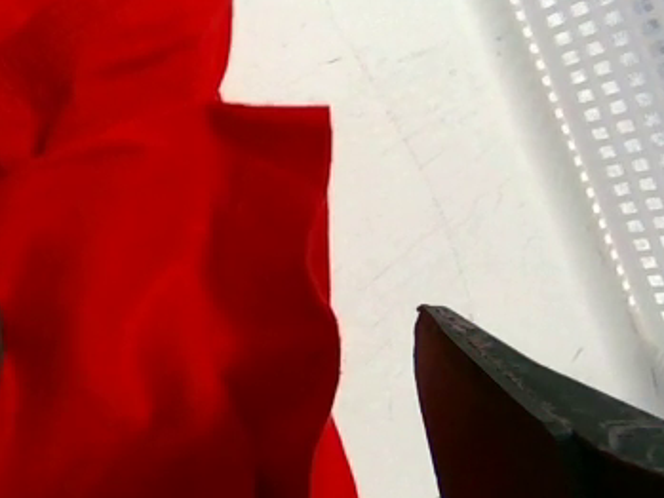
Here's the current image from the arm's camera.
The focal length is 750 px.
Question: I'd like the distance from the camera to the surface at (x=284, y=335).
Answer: Roughly 19.1 cm

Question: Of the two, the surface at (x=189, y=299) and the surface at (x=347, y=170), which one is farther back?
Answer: The surface at (x=347, y=170)

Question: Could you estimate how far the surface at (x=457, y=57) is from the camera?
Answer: Roughly 34.0 cm

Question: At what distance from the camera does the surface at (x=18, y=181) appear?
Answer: Roughly 15.9 cm

